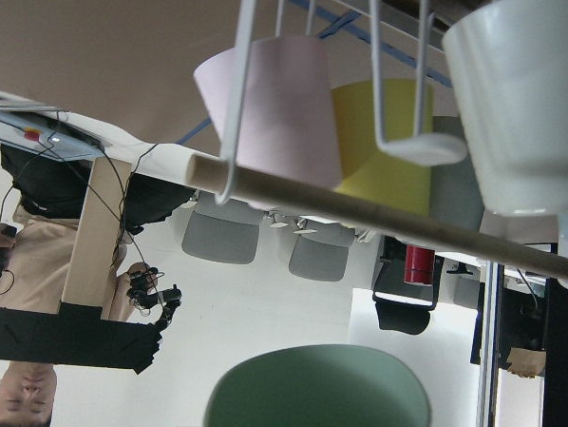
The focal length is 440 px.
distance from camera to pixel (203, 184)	160 mm.
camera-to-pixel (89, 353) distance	1144 mm.
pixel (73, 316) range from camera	1145 mm.
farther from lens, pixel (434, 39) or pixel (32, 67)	Pixel (32, 67).
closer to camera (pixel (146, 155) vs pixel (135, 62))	Pixel (135, 62).
